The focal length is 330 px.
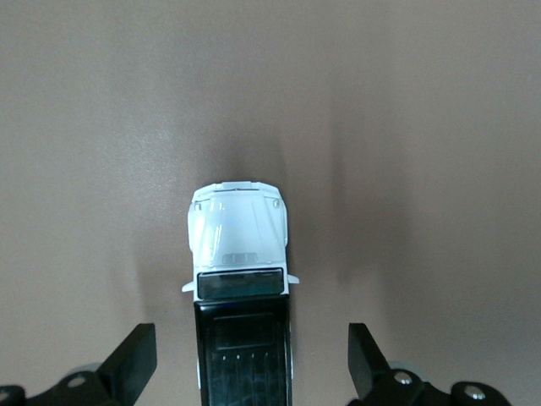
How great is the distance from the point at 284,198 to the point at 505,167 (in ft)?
0.46

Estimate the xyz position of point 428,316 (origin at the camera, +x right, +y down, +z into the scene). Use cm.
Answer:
(9.8, 6.9, 20.5)

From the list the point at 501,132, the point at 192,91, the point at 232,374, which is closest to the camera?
the point at 232,374

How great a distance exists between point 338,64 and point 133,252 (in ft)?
0.51

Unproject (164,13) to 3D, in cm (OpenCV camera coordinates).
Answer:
(-5.8, -10.2, 17.2)

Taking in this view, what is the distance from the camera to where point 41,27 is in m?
0.17

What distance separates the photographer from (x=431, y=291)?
203 mm

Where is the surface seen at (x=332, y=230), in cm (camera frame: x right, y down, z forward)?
(3.5, 1.4, 19.3)

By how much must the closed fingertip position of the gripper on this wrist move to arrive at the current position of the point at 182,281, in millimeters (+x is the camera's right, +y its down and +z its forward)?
(-42, -20, 23)

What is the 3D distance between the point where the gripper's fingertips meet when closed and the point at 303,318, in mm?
43

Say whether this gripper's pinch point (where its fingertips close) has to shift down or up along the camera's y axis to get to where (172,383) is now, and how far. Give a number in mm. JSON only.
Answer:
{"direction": "down", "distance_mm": 42}

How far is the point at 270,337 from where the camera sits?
147 mm

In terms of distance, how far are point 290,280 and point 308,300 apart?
0.02 meters

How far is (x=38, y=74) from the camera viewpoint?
169 mm

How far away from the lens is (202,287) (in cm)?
15.0

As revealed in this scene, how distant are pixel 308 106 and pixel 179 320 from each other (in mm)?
143

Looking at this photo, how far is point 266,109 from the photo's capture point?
0.18 m

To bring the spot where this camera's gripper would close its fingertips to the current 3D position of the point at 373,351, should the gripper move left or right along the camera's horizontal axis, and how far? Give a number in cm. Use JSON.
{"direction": "right", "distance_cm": 4.8}

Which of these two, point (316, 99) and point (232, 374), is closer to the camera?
point (232, 374)

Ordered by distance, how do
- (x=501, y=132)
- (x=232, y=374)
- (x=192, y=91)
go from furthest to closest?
(x=501, y=132) → (x=192, y=91) → (x=232, y=374)

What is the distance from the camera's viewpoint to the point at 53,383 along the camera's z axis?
0.19 meters

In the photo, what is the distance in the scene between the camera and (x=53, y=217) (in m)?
0.18

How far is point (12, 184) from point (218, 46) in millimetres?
133

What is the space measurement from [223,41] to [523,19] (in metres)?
0.18

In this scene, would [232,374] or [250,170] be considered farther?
[250,170]

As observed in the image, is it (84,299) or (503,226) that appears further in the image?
(503,226)

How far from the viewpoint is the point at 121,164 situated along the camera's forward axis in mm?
178
